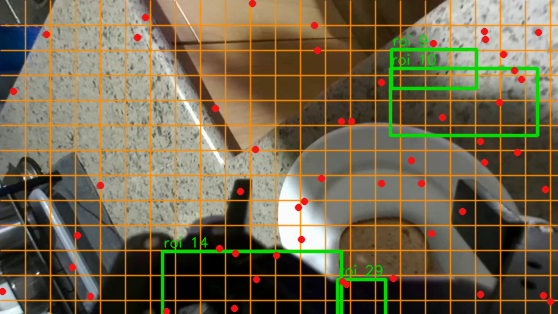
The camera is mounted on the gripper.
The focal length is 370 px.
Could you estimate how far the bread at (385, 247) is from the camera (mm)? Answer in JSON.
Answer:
{"value_mm": 330}
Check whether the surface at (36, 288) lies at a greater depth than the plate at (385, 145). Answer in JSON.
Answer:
{"value": true}
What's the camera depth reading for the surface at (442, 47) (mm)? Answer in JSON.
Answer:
{"value_mm": 290}
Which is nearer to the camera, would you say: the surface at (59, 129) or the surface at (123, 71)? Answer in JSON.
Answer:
{"value": "surface at (123, 71)"}
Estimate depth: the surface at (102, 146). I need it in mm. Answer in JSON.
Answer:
{"value_mm": 551}
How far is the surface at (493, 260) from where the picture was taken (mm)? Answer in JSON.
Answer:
{"value_mm": 131}
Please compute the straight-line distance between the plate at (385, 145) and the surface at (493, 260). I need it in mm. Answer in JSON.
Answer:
{"value_mm": 192}
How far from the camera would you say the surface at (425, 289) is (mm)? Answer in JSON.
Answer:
{"value_mm": 92}
